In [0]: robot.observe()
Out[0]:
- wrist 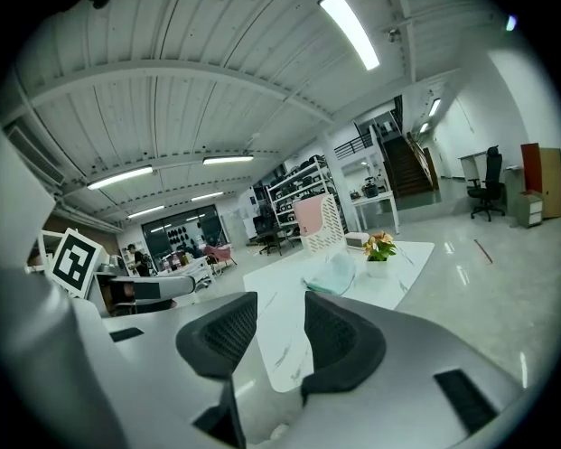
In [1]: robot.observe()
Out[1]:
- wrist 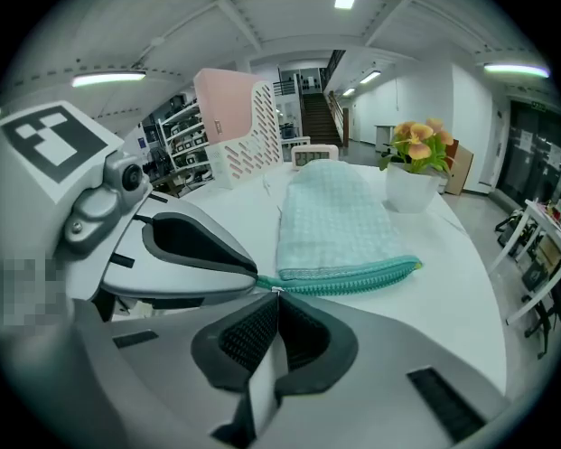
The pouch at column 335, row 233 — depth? roughly 14 cm
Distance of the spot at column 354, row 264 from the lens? roughly 11 cm
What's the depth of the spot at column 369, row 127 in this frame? roughly 327 cm
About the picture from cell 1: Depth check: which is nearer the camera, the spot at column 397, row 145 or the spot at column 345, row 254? the spot at column 345, row 254
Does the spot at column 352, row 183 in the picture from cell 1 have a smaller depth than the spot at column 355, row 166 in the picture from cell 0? yes
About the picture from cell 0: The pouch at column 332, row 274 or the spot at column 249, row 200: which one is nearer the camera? the pouch at column 332, row 274
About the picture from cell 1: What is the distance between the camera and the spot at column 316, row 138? roughly 388 cm
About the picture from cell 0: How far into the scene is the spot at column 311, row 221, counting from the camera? roughly 75 cm
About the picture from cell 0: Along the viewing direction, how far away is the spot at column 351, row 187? roughly 440 cm
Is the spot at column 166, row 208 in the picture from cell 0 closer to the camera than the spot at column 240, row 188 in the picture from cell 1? no
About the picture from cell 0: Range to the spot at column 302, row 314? roughly 35 cm
